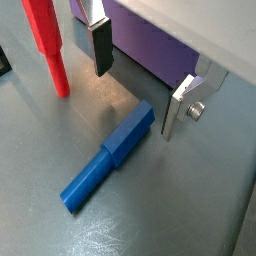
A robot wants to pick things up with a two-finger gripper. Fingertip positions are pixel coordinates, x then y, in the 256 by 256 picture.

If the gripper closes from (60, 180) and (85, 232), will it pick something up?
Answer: No

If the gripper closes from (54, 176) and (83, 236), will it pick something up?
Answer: No

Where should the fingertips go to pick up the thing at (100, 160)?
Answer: [[99, 137], [129, 177]]

